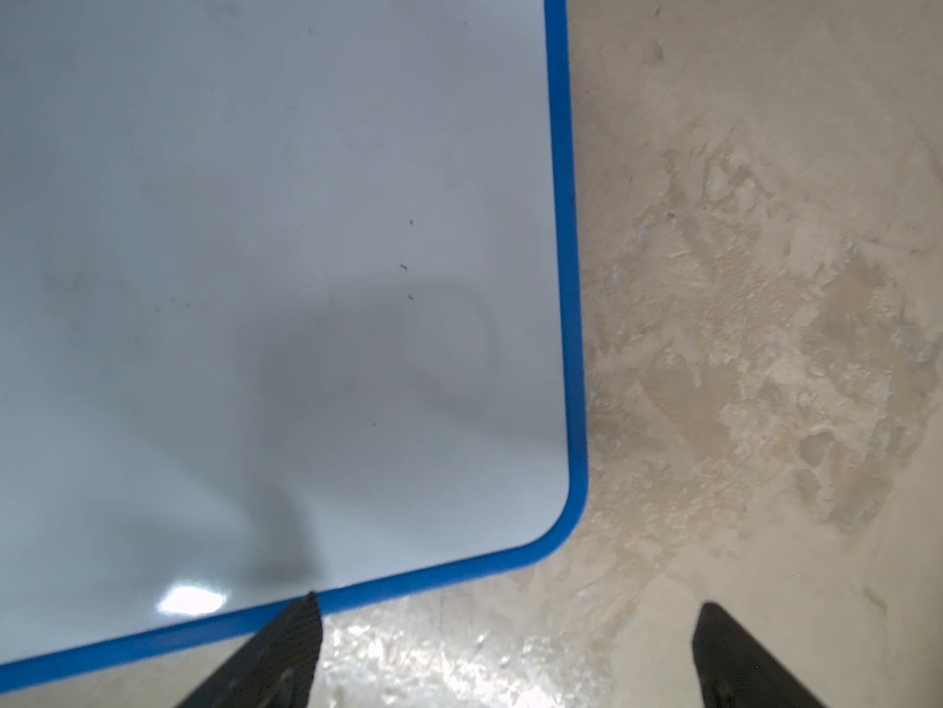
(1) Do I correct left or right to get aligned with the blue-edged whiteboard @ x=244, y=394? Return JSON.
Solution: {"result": "left"}
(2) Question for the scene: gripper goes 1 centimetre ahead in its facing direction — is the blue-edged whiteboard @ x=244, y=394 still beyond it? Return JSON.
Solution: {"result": true}
